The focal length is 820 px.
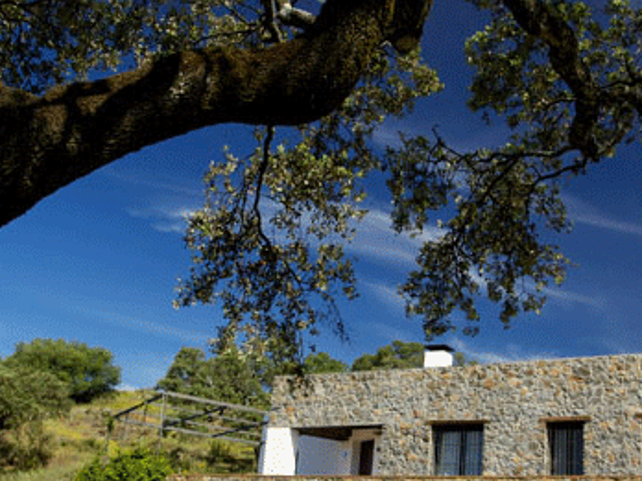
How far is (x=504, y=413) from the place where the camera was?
22.3 m

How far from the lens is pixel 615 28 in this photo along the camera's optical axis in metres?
9.21

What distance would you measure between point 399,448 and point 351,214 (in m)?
16.1

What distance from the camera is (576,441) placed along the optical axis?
21109mm

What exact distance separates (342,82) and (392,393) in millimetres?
21274

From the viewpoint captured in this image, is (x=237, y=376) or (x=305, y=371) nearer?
(x=305, y=371)

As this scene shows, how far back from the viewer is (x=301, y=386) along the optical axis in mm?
8697

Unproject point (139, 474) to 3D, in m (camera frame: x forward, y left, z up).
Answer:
(20.10, 4.42, -5.74)

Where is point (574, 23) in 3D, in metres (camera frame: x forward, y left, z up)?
(9.15, -2.85, 2.43)

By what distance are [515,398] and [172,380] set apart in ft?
99.9

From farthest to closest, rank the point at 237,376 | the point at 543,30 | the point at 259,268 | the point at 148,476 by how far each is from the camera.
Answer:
the point at 237,376 → the point at 148,476 → the point at 259,268 → the point at 543,30

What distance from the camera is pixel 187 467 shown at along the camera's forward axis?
25.8 m

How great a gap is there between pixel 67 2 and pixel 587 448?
1705 centimetres

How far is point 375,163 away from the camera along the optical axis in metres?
9.53

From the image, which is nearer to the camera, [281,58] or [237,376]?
[281,58]

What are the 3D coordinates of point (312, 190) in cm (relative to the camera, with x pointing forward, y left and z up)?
(923, 8, 55)

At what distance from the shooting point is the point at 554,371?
2177 centimetres

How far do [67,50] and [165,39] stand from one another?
3.41 ft

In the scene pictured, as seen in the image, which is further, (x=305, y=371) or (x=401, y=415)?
(x=401, y=415)

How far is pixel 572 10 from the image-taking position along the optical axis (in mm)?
9058

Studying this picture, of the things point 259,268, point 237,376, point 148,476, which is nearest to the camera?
point 259,268

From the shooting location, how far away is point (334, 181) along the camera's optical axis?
934 cm

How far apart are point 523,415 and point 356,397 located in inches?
221
